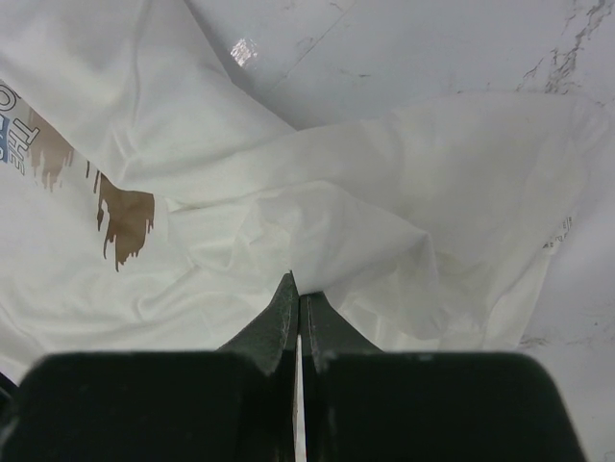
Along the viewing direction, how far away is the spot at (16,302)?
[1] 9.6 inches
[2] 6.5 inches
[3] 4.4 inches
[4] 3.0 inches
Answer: [1]
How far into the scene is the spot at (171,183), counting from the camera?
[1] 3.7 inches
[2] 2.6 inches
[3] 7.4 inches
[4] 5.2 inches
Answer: [3]
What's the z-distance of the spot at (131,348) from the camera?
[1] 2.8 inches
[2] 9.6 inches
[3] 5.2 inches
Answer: [2]
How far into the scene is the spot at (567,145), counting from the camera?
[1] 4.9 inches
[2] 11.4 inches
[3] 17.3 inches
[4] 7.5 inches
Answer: [4]
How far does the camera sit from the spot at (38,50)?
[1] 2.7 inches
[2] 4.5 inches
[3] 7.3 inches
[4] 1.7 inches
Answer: [3]
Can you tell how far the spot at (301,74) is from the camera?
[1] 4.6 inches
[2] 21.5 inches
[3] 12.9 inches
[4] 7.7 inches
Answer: [4]
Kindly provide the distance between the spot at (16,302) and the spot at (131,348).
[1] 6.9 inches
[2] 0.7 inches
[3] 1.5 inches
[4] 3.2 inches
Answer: [4]
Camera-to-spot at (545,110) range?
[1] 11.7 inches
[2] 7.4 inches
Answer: [2]
